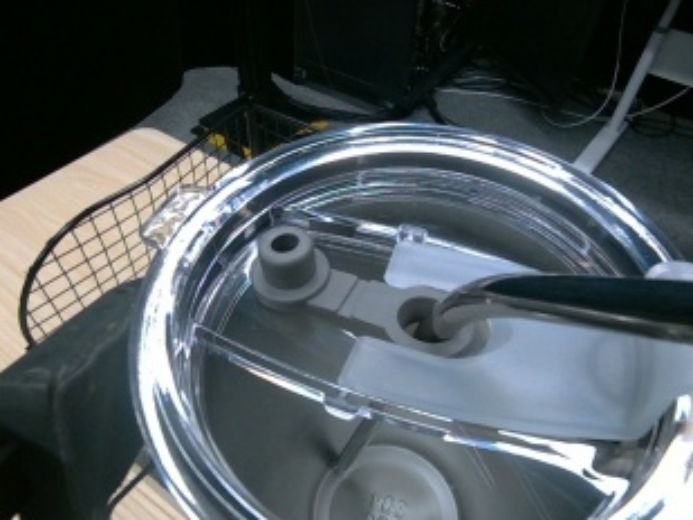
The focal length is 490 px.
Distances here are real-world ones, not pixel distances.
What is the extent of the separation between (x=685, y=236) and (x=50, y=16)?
1.755m

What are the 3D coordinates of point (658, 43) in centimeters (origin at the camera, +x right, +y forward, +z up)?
(96.7, 146.1, 67.1)

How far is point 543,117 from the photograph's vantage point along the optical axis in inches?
70.18

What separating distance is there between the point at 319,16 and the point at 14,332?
1426 mm

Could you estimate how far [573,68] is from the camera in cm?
151.4

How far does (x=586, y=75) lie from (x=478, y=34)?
17.28 inches

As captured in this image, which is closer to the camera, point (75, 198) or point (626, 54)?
point (75, 198)

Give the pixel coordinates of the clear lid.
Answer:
(225, 279)

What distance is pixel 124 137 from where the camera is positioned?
0.590m

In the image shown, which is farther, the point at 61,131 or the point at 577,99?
the point at 577,99

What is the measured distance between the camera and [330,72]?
168.9 cm

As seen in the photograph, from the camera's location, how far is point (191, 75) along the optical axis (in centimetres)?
170.6

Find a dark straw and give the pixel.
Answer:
(651, 308)

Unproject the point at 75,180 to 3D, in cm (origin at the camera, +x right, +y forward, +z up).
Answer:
(-29.3, 53.6, 8.6)

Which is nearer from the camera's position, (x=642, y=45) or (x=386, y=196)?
(x=386, y=196)

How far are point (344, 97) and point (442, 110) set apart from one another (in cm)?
36.8

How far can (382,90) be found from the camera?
5.445 feet

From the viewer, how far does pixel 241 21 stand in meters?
1.423

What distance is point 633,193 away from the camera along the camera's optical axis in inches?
59.95
